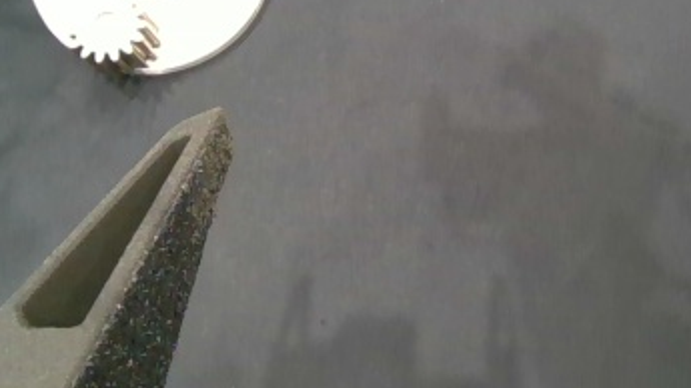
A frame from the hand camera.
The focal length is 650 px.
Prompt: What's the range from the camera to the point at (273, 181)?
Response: 36.9 cm

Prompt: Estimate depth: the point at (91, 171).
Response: 37.6 cm

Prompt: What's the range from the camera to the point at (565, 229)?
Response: 35.5 cm

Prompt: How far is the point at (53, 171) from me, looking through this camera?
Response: 37.7 cm

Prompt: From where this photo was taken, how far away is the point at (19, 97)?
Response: 38.6 cm

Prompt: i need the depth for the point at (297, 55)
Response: 38.0 cm

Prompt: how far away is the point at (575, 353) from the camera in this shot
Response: 34.4 cm

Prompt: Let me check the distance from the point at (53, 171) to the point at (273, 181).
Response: 12.1 cm

